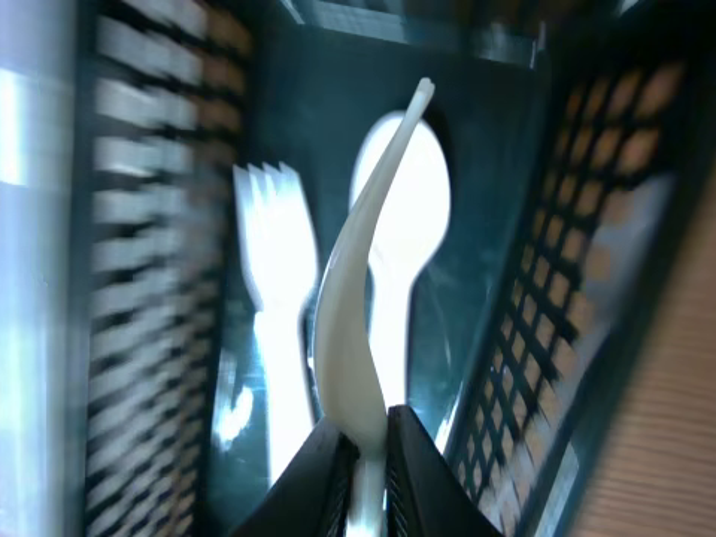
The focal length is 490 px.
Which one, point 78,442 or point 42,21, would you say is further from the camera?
point 42,21

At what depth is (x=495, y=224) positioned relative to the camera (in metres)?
0.174

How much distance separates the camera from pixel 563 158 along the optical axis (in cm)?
14.8

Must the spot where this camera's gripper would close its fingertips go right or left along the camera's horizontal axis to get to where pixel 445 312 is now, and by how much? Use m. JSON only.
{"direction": "right", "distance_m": 0.032}

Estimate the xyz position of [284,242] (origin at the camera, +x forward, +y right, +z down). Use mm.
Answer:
(184, -28, -10)

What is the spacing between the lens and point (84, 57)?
96 millimetres

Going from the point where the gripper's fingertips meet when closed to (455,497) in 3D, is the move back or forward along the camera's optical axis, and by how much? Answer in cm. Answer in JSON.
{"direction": "back", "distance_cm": 3.2}

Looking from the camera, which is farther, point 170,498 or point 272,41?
point 170,498

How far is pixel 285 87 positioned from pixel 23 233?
132 millimetres

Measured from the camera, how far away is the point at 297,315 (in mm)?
190

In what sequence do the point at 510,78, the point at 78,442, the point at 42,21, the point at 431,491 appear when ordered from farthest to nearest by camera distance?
the point at 42,21, the point at 510,78, the point at 78,442, the point at 431,491

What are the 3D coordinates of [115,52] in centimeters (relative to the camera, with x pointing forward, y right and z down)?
(10.4, -5.2, -4.6)

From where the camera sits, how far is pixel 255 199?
0.181m

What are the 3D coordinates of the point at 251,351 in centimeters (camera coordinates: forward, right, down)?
(19.8, -4.3, 3.4)

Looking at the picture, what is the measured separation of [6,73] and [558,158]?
8.15 inches

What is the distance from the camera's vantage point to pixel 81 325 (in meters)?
0.114

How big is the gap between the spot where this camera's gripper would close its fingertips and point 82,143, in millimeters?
85

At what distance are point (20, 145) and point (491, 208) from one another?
0.188m

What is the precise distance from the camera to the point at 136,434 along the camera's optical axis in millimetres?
153

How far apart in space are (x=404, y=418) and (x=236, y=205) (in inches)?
4.66

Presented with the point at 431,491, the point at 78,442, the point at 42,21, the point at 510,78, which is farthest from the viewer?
the point at 42,21

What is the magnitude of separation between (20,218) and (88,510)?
0.132 metres

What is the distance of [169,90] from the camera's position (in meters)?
0.126

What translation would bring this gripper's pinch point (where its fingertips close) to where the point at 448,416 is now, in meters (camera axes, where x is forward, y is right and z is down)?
(0.101, 0.035, 0.026)

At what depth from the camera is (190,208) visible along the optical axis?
0.496 ft

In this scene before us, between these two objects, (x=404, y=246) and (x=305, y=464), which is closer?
(x=305, y=464)

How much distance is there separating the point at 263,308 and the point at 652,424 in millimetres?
162
